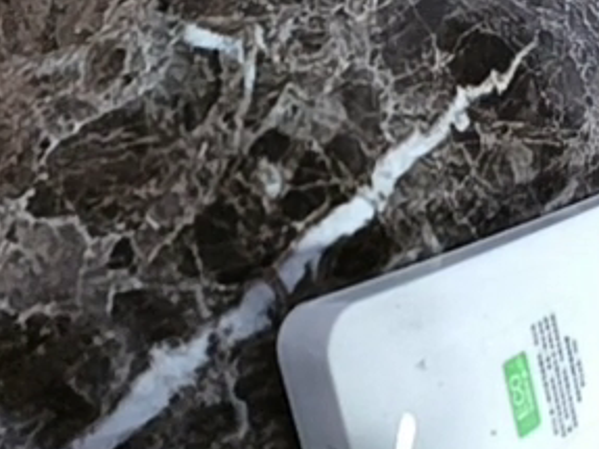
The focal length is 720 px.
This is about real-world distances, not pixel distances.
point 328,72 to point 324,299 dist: 1.7 inches.
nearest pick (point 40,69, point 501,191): Point 40,69.
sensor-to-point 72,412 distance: 3.9 inches.
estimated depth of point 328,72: 5.1 inches.
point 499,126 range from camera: 6.1 inches.
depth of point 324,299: 4.5 inches.
